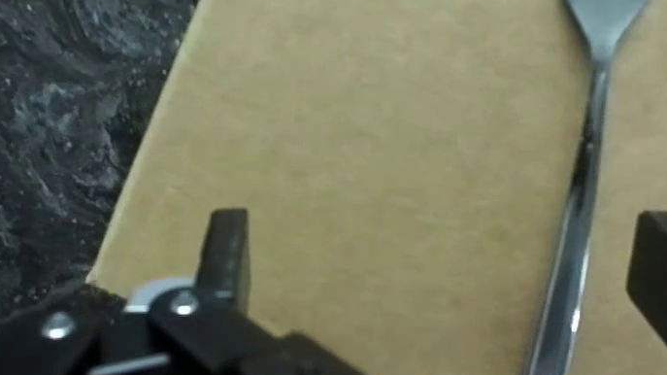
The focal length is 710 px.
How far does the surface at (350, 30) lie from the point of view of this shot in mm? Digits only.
181
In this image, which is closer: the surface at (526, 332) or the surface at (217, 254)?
surface at (217, 254)
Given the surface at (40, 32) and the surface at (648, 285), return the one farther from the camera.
surface at (40, 32)
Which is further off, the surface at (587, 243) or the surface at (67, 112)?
surface at (67, 112)
